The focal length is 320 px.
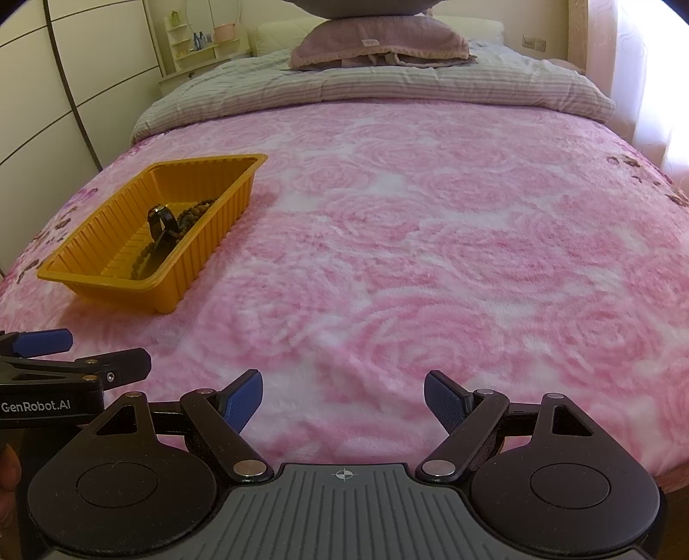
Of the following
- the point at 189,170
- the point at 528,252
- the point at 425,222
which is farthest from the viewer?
the point at 189,170

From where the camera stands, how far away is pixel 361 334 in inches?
9.44

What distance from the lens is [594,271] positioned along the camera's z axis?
25.8cm

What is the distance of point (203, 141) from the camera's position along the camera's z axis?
0.646 meters

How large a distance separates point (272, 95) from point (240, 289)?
2.225 ft

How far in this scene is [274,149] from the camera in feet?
1.803

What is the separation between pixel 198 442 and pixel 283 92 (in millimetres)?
862

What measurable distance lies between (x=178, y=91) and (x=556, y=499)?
1.244m

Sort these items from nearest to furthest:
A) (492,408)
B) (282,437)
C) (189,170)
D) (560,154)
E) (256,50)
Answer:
1. (492,408)
2. (282,437)
3. (189,170)
4. (560,154)
5. (256,50)

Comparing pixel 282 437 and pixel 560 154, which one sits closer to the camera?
pixel 282 437

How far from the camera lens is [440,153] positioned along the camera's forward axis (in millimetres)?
483

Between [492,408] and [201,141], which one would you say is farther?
[201,141]

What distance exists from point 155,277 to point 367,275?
0.183 m

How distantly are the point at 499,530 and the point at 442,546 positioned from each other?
0.010 m

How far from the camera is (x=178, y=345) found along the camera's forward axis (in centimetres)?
24.7

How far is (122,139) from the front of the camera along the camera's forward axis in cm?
151.7

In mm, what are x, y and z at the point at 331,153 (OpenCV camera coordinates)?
(-21, -246, 511)

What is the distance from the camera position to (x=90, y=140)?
1.271m

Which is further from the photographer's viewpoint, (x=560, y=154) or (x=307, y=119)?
(x=307, y=119)

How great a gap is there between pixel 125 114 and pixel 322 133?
1.857m

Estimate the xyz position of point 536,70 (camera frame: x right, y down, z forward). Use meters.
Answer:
(0.542, -0.637, 0.611)

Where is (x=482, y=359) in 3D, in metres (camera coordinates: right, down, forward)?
(0.098, 0.044, 0.211)

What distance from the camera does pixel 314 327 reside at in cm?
24.9
